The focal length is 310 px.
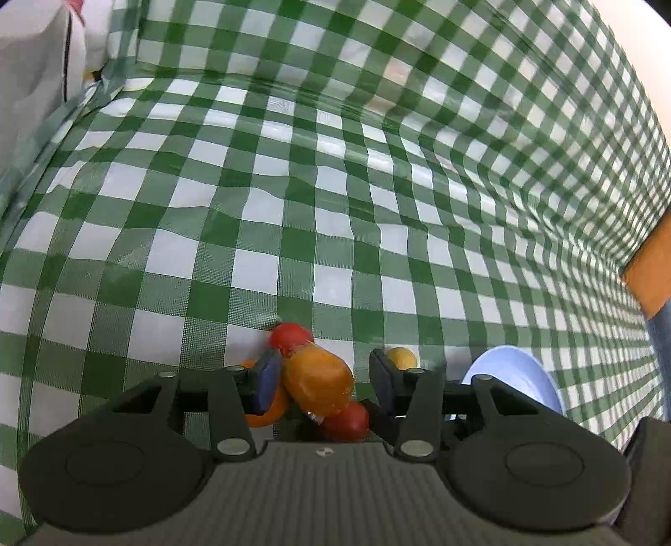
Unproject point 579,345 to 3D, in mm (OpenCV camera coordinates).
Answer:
(413, 105, 378)

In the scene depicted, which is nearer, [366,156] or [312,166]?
[312,166]

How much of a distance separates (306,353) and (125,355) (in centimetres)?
11.2

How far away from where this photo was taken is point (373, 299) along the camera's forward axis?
0.844 ft

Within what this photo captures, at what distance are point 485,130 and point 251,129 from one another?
0.353 m

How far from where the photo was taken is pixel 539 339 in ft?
1.097

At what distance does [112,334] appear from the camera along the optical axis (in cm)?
15.7

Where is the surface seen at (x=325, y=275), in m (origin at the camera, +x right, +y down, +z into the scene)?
(-0.002, -0.004, 0.248)

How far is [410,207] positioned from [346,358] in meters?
0.198

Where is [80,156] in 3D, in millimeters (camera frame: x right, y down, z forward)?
(-218, -110, 195)

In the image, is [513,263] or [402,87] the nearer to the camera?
[402,87]

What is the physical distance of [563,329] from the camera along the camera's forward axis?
372 mm

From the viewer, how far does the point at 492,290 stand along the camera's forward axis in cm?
32.9

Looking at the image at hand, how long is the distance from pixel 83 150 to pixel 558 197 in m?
0.779

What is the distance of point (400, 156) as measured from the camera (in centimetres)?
37.4

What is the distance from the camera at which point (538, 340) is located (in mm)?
332

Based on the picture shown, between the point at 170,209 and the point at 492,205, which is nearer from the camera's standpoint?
the point at 170,209

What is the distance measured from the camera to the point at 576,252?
51.6 centimetres

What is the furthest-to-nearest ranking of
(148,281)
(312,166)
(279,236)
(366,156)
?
(366,156) → (312,166) → (279,236) → (148,281)

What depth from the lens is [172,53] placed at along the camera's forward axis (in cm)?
26.6

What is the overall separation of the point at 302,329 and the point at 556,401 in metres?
0.300

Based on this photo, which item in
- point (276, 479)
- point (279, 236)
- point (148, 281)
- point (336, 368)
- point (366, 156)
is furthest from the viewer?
point (366, 156)

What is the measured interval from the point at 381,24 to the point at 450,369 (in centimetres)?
39.1
